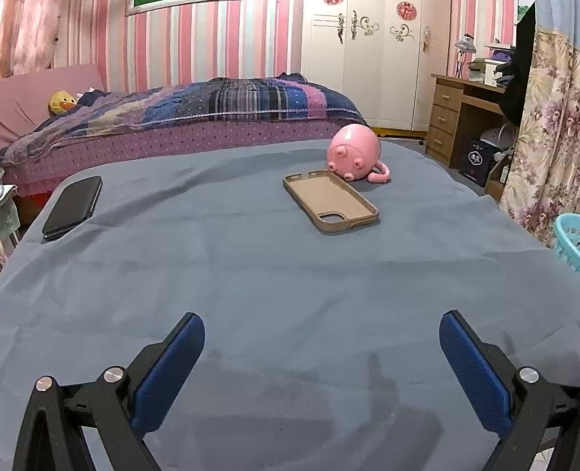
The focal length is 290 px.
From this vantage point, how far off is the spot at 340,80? about 234.8 centimetres
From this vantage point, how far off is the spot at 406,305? about 20.9 centimetres
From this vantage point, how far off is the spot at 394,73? about 234.5 centimetres
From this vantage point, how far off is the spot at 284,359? about 17.5 centimetres
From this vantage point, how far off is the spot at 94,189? about 36.8 centimetres
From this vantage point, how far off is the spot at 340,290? about 22.6 centimetres
